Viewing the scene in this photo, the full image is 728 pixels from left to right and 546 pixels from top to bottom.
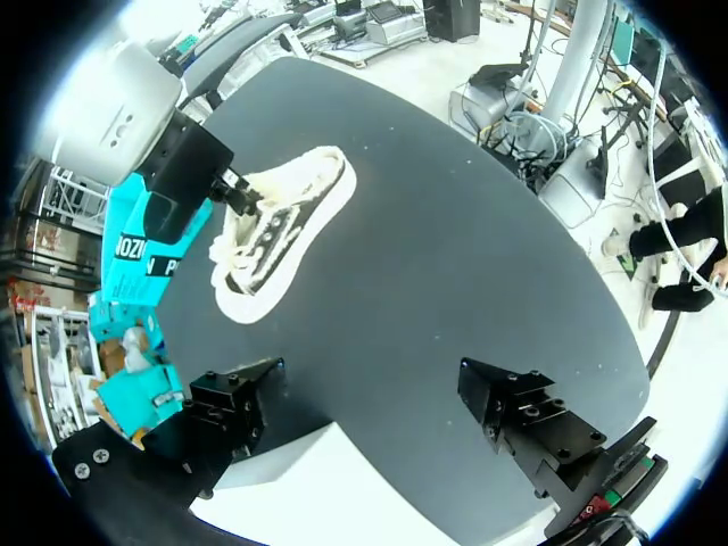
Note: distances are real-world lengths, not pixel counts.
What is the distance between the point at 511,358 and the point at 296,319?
0.27 m

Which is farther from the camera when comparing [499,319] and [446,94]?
[446,94]

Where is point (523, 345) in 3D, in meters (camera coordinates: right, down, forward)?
(0.176, 0.076, 0.230)

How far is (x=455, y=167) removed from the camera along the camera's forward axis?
0.910 feet

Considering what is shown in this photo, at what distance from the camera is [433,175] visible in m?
0.28

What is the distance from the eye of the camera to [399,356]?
263 mm

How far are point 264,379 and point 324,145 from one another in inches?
13.91

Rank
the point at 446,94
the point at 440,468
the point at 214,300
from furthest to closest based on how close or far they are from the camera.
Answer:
the point at 446,94
the point at 214,300
the point at 440,468

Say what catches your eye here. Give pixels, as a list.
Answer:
- shoe (279, 233)

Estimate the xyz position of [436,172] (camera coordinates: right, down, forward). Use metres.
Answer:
(0.085, -0.139, 0.283)

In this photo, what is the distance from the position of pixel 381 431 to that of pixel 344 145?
0.40m

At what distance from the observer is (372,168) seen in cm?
30.4

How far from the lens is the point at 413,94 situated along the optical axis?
116.6cm

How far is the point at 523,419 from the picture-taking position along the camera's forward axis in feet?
0.17

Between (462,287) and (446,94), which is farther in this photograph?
(446,94)

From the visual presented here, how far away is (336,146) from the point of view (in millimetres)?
325

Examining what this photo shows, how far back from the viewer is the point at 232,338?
0.32 meters

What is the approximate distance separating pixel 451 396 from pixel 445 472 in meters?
0.12
